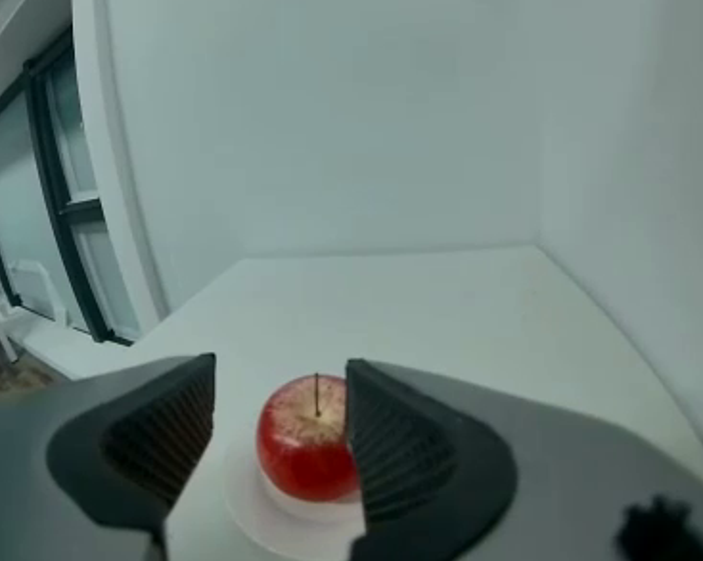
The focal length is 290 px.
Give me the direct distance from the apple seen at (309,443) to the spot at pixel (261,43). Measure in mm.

My estimate is 618mm.

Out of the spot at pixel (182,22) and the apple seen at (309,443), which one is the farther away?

The spot at pixel (182,22) is the more distant one.

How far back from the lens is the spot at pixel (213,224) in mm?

615mm or so.

